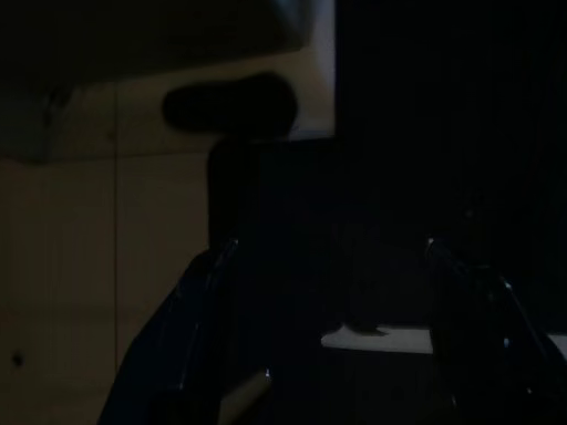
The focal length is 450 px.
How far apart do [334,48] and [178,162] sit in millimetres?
307

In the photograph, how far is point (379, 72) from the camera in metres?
0.64

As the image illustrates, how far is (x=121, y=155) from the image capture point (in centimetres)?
78.5

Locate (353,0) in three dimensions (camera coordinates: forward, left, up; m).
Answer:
(0.651, -0.103, 0.313)

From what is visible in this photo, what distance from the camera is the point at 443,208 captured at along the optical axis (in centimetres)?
61.0

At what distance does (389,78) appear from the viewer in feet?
2.08

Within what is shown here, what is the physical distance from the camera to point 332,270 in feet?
2.15

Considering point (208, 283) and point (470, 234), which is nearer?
point (208, 283)

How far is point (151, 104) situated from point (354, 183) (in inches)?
14.59

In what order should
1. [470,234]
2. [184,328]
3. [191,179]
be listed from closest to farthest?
[184,328]
[470,234]
[191,179]

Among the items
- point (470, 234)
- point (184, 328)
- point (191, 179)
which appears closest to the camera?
point (184, 328)

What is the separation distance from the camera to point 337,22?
65.8cm

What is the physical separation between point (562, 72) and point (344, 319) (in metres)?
0.45

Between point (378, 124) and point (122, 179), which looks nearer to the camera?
point (378, 124)

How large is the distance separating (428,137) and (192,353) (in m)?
0.60

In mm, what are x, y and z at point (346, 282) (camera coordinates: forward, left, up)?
(647, -90, -102)

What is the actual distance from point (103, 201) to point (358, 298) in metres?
0.47

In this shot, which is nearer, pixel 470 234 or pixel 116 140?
pixel 470 234

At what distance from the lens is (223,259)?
9.5cm

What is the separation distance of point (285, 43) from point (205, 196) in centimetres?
26.5

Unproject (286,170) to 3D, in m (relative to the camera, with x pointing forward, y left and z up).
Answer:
(0.680, -0.004, 0.062)

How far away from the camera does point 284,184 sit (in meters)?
0.68

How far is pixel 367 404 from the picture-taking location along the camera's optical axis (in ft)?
2.07
